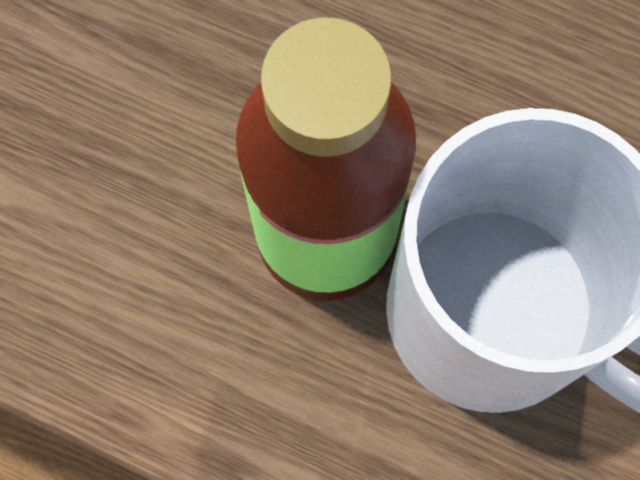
In this picture, how far from the camera is the spot at (484, 151)? Tell me briefly.
=> About 34.3cm.
With the bottle seen at (326, 159) as zero, what's the depth of the spot at (526, 226)? Tell me briefly.
=> The gap is 12.1cm.
Please compute the straight-line distance between the spot at (623, 352) and the bottle seen at (326, 159). Tell me briefly.
=> Best guess: 16.3cm.
Is the spot at (245, 303) more distant from the camera than 20cm? (yes/no)
=> yes
The spot at (573, 151) and the spot at (427, 252): which is further from the camera? Tell me briefly.
=> My answer is the spot at (427, 252).
Checking: how far is the spot at (623, 352) from my camera right now? Tell me briefly.
=> Looks like 40.6cm.
Find the real distance, not the image one, between the spot at (245, 303) and the spot at (484, 151). Tell me briefly.
=> Around 11.0cm, point to point.
